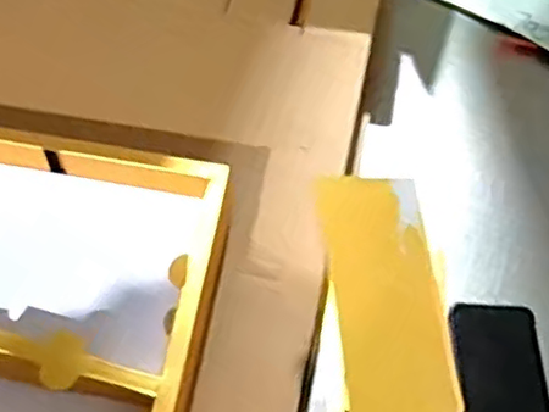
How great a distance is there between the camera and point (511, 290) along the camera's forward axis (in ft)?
2.475

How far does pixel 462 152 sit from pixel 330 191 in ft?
0.953

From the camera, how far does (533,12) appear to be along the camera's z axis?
0.926 meters

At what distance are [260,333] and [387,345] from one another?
0.426 ft

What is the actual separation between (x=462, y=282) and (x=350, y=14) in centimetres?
30.4

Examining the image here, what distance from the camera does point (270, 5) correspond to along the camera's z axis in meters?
0.830

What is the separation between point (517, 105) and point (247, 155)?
0.330 metres

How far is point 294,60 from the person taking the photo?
79.3 cm

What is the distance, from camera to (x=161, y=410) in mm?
520

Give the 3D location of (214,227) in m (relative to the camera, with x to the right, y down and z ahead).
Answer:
(-0.049, 0.016, 0.593)

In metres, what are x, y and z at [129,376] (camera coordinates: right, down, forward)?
(-0.105, 0.121, 0.538)

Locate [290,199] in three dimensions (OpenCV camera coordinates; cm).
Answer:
(1.3, -0.8, 70.3)

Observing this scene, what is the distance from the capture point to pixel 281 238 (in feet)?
2.250

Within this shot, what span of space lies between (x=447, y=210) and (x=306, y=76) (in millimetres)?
197

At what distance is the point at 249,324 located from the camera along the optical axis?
65.9cm

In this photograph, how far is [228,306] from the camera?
2.172 ft

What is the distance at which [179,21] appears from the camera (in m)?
0.819
